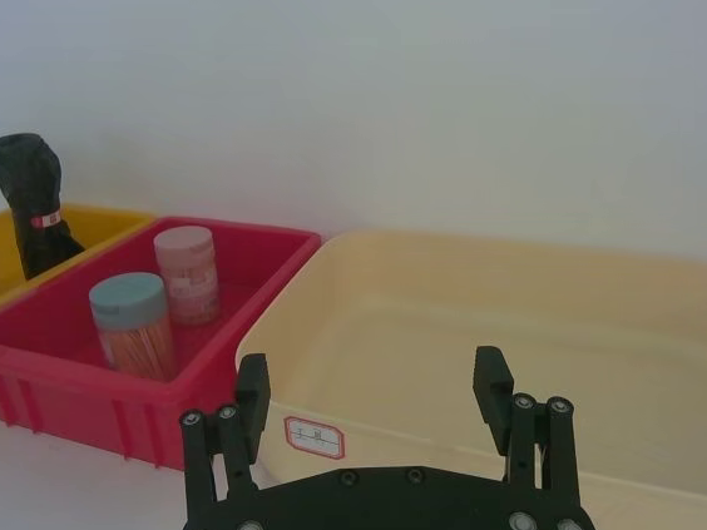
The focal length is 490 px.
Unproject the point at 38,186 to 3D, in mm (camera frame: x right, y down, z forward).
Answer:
(-274, -69, 423)

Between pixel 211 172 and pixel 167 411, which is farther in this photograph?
pixel 211 172

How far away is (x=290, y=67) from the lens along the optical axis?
42.1 cm

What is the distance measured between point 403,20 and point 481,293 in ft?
0.785

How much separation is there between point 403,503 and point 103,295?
0.291m

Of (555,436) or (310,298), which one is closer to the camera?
(555,436)

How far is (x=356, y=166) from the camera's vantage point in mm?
444

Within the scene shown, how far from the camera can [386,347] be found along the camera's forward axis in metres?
0.415

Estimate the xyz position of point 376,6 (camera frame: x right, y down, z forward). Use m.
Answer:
(0.018, -0.203, 0.383)

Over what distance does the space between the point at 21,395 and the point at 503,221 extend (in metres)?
0.380

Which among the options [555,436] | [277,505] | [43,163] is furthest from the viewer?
[43,163]

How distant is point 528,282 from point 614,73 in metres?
0.176

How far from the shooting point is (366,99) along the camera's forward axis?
41.6cm

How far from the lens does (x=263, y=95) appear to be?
0.438 metres

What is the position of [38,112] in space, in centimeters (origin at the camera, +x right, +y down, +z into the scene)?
(-32.9, -16.0, 50.6)

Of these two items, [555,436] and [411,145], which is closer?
[555,436]

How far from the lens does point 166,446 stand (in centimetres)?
29.7

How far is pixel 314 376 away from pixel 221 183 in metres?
0.222

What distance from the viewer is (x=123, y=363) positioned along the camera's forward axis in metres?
0.342

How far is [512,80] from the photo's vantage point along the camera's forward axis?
380mm

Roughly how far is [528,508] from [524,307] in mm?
351

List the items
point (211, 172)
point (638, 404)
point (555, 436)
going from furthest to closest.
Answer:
point (211, 172) → point (638, 404) → point (555, 436)

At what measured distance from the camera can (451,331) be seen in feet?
1.423
